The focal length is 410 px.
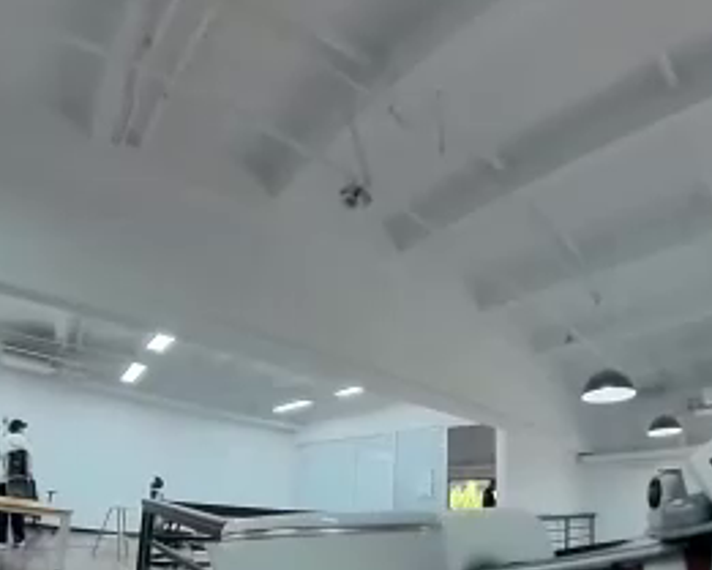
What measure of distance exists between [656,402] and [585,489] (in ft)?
5.498

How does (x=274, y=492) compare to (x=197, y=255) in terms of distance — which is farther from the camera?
(x=274, y=492)

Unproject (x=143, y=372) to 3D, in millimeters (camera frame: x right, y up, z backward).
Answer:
(-3103, -1176, -5458)

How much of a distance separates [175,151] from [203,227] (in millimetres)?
612

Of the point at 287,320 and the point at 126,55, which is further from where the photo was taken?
the point at 287,320

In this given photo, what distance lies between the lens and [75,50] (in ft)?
6.569

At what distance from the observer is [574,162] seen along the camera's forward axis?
2803mm

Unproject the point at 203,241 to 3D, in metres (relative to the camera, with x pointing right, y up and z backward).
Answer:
(-1.031, 0.324, -2.752)

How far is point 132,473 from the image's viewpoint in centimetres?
506.8

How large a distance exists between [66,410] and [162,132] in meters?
4.454

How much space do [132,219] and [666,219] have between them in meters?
4.302

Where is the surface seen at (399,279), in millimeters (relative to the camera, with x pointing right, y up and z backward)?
(411, 57, -3940)

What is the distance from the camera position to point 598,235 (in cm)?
370.7

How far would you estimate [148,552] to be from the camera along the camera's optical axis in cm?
175.3

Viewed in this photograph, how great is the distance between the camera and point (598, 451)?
17.043ft

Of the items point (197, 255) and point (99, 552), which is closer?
point (197, 255)

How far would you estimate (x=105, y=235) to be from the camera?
7.594 ft

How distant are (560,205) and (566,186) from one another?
23.7 centimetres

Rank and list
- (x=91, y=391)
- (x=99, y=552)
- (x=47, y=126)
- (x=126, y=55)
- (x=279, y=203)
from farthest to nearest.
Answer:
(x=91, y=391)
(x=99, y=552)
(x=279, y=203)
(x=47, y=126)
(x=126, y=55)

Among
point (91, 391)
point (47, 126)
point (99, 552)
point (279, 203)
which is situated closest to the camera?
point (47, 126)

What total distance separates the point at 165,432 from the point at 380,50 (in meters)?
5.669

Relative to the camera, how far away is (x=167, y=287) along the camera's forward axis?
247.6cm

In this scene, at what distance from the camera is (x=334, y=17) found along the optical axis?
213.4 cm
